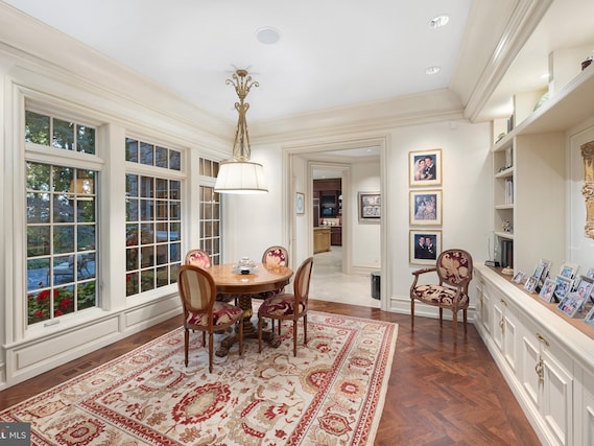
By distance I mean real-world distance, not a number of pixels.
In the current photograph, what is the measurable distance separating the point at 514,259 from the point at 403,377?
1613mm

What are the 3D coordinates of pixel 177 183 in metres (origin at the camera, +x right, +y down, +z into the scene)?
(-1.77, -0.59, 4.22)

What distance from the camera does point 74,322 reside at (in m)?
2.79

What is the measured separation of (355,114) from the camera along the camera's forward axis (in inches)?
171

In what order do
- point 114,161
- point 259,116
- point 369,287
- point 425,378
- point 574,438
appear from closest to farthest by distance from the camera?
point 574,438, point 425,378, point 114,161, point 259,116, point 369,287

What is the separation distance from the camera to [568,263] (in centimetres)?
212

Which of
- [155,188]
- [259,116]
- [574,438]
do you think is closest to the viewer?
[574,438]

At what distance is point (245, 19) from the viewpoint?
238 cm

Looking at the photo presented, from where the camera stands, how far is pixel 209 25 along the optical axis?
8.03 feet

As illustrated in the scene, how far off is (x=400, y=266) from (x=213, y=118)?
3.66 m

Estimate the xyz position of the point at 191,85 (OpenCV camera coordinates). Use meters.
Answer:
(-1.31, -1.71, 3.54)

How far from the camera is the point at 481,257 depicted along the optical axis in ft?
12.5

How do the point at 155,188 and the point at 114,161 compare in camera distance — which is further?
the point at 155,188

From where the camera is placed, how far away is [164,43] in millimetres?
2670

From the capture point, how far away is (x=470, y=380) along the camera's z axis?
7.94 ft

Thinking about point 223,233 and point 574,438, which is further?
point 223,233

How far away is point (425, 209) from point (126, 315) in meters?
4.03

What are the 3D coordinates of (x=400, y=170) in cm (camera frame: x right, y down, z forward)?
(149, -75, 417)

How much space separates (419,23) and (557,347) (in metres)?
2.57

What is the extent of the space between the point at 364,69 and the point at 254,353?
3290 mm

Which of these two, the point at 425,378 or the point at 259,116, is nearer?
the point at 425,378

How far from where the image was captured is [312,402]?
211 cm

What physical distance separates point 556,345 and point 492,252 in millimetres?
2404
